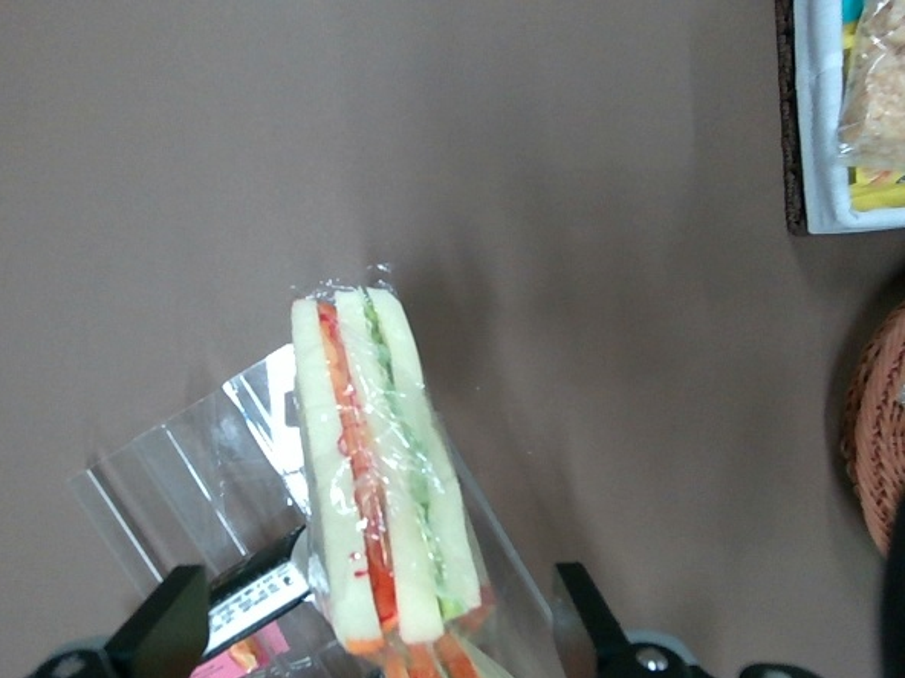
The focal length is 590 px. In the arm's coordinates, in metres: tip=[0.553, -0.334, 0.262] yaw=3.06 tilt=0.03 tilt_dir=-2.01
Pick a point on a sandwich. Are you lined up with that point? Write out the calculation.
Sandwich: at (373, 474)
Where the gripper would land: (391, 525)
Error right in the image: about -0.006 m
Error up in the image: about 0.013 m
Image right, in the arm's axes = (cos(yaw), sin(yaw)) = (cos(3.06), sin(3.06)) = (-0.997, 0.082)
Image up, in the arm's axes = (-sin(yaw), cos(yaw)) = (-0.082, -0.997)
Move = error right * image right + error up * image up = -0.006 * (-0.997, 0.082) + 0.013 * (-0.082, -0.997) = (0.005, -0.013) m
Goal = tip + move = (0.553, -0.334) + (0.005, -0.013) = (0.558, -0.347) m
Length of the move = sqrt(0.005^2 + (-0.013)^2) = 0.014 m
Lined up (within 0.02 m)? 0.014 < 0.02, so yes
